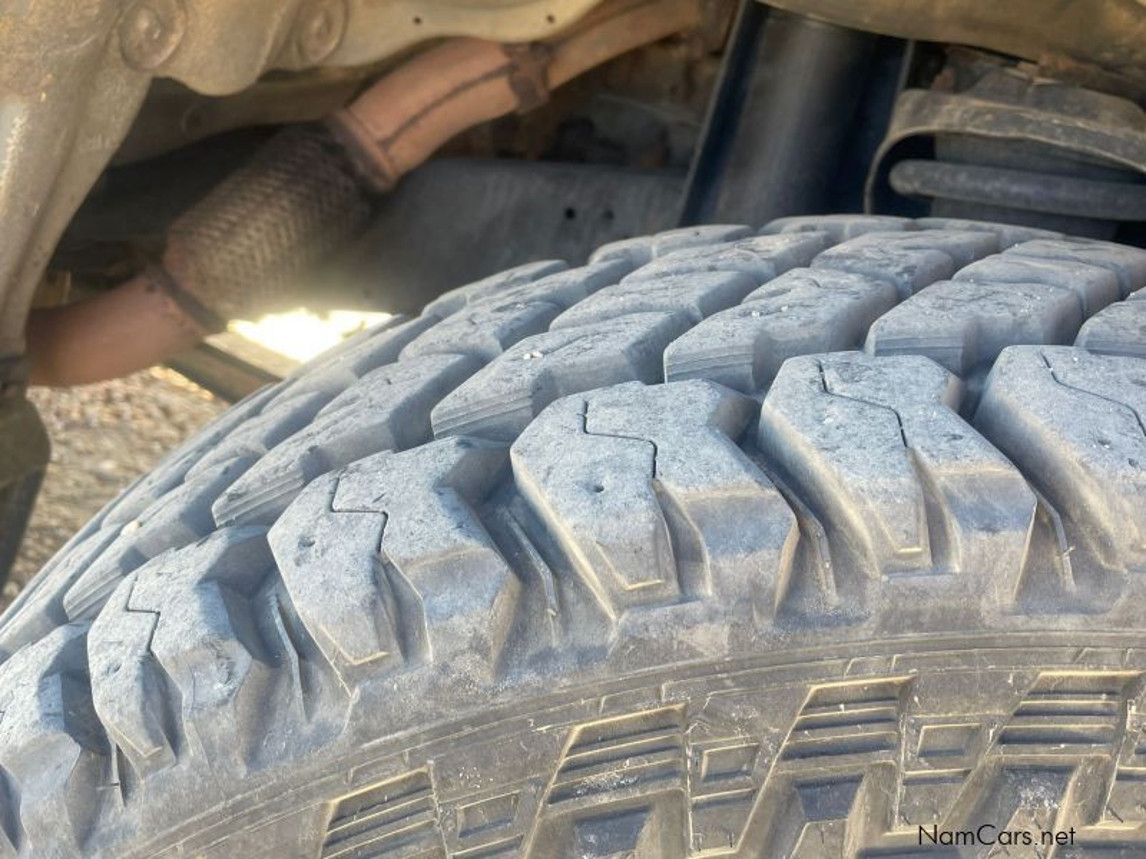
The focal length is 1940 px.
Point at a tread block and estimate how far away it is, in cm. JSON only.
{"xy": [656, 496], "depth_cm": 36.7}
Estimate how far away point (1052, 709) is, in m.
0.369
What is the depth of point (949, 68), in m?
0.484
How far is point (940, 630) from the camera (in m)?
0.365
